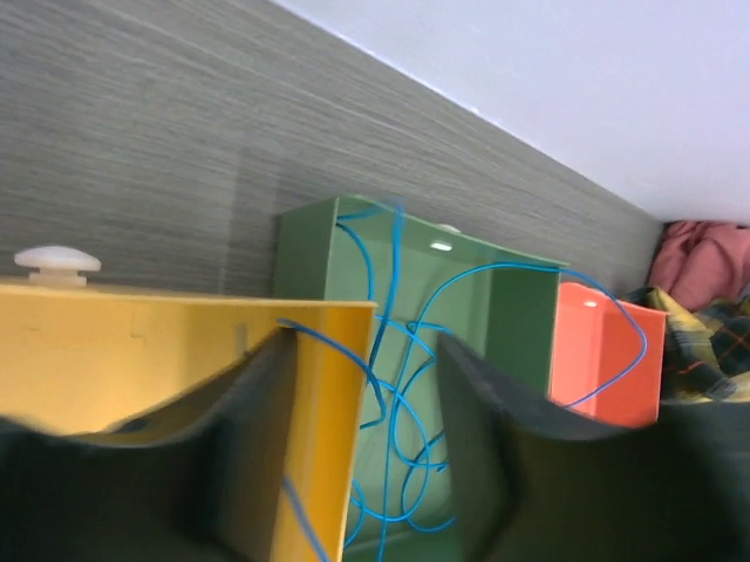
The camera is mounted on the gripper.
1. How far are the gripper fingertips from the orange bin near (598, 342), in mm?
~383 mm.
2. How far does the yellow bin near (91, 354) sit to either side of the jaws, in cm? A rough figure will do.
12 cm left.
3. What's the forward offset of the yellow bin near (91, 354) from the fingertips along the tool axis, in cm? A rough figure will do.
~2 cm.
